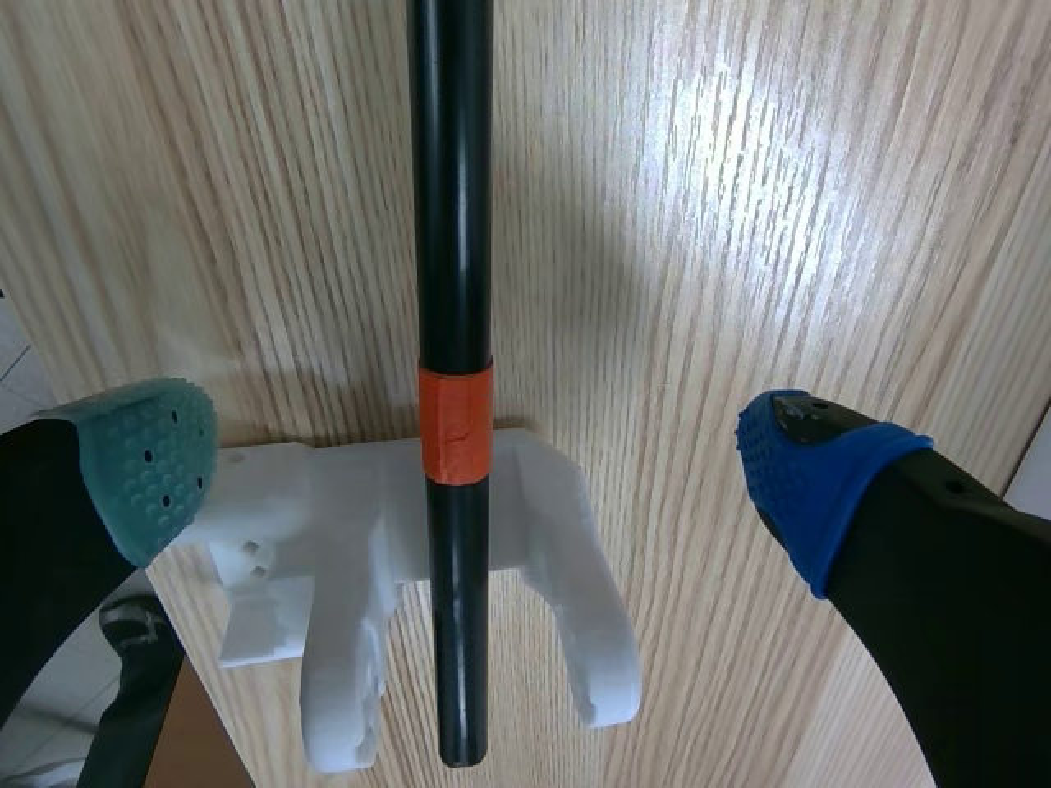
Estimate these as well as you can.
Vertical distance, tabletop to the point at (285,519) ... 2.1 cm
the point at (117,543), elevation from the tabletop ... 4.9 cm
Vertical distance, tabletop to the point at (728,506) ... 0.0 cm
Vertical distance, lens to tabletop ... 11.6 cm
